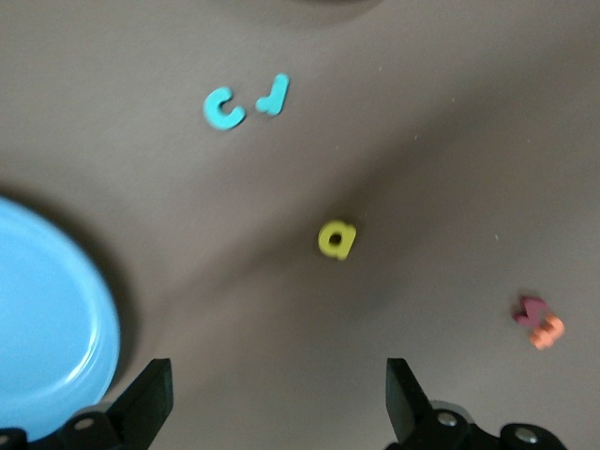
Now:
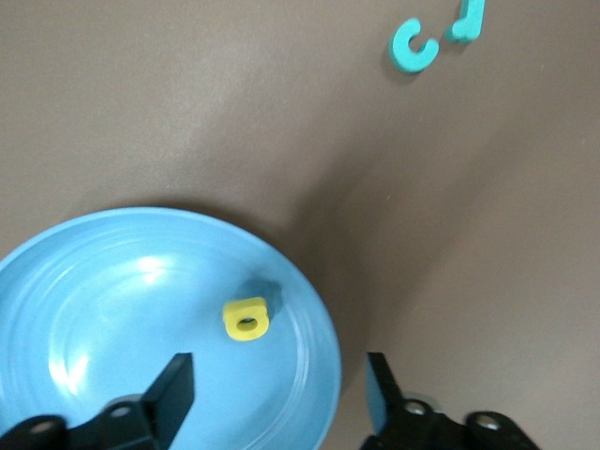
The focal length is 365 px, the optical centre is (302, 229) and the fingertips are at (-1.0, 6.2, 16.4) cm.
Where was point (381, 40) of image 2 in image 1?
[196, 100]
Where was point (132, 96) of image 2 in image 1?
out of view
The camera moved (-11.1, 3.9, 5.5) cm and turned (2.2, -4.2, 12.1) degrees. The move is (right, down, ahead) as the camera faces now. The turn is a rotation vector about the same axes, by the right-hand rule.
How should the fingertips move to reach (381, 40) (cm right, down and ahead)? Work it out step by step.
Same point in image 1: (196, 100)
Lens distortion: small
Corrected for the turn = (196, 100) rotated by (-2.2, 4.2, -12.1) degrees = (203, 139)
Parallax in x = 203 - 381 = -178 px
Pixels from centre = 203 - 302 = -99 px
Depth = (focal length · move right - pixels from centre · move ahead) / parallax = (365 · (-11.1) - (-99) · 5.5) / (-178) = (-4051.5 - (-544.5)) / (-178) = -3507 / (-178) = 19.7 cm
Right of the camera = (x - centre x) · depth / focal length = (381 - 302) · 19.7 / 365 = 4.3 cm
Down from the camera = (y - centre y) · depth / focal length = (40 - 229) · 19.7 / 365 = -10.2 cm
Offset = (right, down, depth) - fingertips = (4.3, -10.2, 19.7) - (-1.0, 6.2, 16.4) = (5.3, -16.4, 3.3) cm
Between the fingers? no
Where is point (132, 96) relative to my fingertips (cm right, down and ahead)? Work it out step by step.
Same point in image 1: out of view, so can't triangulate
Depth ≈ 18.7 cm
Right of the camera = (x - centre x) · depth / focal length = (132 - 302) · 18.7 / 365 = -8.7 cm
Down from the camera = (y - centre y) · depth / focal length = (96 - 229) · 18.7 / 365 = -6.8 cm
Offset = (right, down, depth) - fingertips = (-8.7, -6.8, 18.7) - (-1.0, 6.2, 16.4) = (-7.7, -13.0, 2.3) cm
Between the fingers? no
